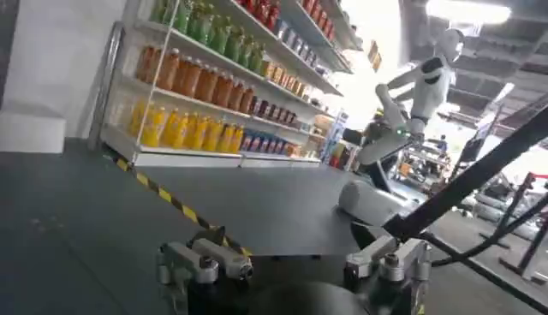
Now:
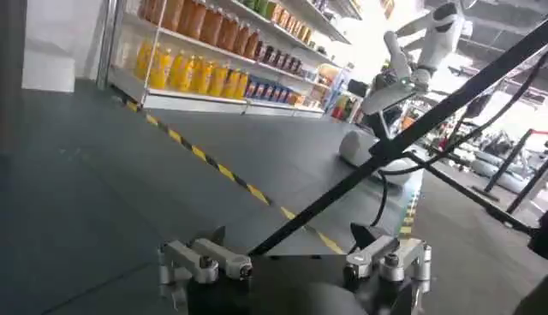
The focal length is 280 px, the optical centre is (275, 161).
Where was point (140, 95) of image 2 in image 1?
[131, 153]
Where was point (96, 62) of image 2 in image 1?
[89, 122]
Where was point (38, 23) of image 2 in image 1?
[33, 87]
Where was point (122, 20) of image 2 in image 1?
[117, 82]
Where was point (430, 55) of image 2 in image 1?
[422, 105]
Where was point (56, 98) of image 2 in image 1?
[41, 161]
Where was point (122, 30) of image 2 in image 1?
[117, 91]
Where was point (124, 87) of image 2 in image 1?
[116, 146]
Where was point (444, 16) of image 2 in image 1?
[432, 70]
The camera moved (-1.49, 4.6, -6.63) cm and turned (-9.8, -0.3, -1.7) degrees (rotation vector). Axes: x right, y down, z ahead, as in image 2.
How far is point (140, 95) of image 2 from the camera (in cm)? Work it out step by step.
Same point in image 1: (131, 153)
Lens distortion: small
Corrected for the turn = (131, 153) rotated by (9.8, 0.3, 1.7) degrees = (131, 100)
Disparity in x = 131 - 140 = -9 px, too small to triangulate
Depth by eye ≈ 161.5 cm
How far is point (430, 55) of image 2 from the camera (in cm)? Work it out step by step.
Same point in image 1: (422, 105)
Lens distortion: small
Corrected for the turn = (422, 105) rotated by (9.8, 0.3, 1.7) degrees = (434, 57)
Disparity in x = 434 - 430 = 4 px, too small to triangulate
Depth by eye ≈ 209.2 cm
